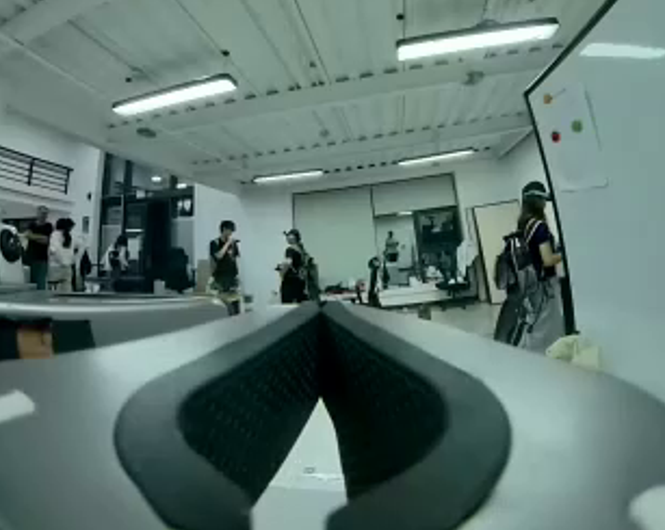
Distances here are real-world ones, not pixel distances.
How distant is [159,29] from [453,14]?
225.1cm

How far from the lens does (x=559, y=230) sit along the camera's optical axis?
2.866ft

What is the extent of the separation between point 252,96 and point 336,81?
2.979 feet

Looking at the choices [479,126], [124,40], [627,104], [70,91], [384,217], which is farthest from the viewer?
[384,217]

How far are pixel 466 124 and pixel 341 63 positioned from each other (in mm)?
2379

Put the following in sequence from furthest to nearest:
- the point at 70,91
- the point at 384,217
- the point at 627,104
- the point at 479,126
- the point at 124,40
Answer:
the point at 384,217 → the point at 479,126 → the point at 70,91 → the point at 124,40 → the point at 627,104

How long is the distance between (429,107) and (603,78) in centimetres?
338.5

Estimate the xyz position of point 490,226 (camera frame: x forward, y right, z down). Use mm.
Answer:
(4848, 2454, -496)

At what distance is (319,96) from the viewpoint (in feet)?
9.369

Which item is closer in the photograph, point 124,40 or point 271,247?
point 124,40

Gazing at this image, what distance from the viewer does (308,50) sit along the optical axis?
7.341 ft

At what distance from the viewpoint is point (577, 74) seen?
59.4 centimetres

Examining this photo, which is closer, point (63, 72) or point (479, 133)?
point (63, 72)

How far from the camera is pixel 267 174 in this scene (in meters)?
4.503

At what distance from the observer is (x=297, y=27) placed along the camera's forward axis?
1924 millimetres

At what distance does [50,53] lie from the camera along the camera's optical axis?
180.2cm

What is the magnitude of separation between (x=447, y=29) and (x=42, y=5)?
9.767 feet

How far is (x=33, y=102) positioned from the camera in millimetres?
2303

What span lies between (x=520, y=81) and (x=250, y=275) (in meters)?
4.789

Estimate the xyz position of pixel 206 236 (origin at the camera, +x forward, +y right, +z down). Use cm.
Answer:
(534.9, -209.3, -39.5)

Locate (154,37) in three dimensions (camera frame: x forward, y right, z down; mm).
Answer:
(1848, -1380, -1599)

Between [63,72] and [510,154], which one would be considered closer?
[63,72]

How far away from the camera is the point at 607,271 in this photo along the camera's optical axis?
2.283ft
